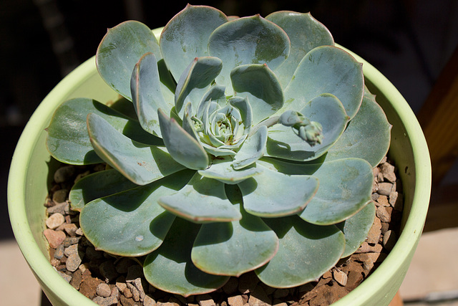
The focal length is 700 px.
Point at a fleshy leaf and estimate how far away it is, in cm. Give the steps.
Position in the image: (131, 217)
Opposite edges: (89, 240), (191, 174)
Size in the image = sqrt((191 - 89)^2 + (240 - 174)^2) = 121 px
Physical size ≈ 5.4 cm
Distance from the camera = focal length * physical size / size in the image = 700 * 5.4 / 121 = 31.2 cm
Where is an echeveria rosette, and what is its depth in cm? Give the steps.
Position in the image: (227, 151)
Opposite edges: (49, 148), (387, 148)
Size in the image = 387 - 49 = 338 px
Physical size ≈ 15.4 cm
Distance from the camera = focal length * physical size / size in the image = 700 * 15.4 / 338 = 31.9 cm
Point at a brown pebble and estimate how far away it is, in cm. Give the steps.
Position in the image: (374, 232)
Opposite edges: (371, 244), (378, 218)
Size in the image = sqrt((378 - 371)^2 + (244 - 218)^2) = 27 px
Physical size ≈ 1.2 cm
Distance from the camera = focal length * physical size / size in the image = 700 * 1.2 / 27 = 31.1 cm
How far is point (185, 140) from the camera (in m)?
0.285
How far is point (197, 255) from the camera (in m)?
0.292
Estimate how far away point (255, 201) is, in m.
0.302
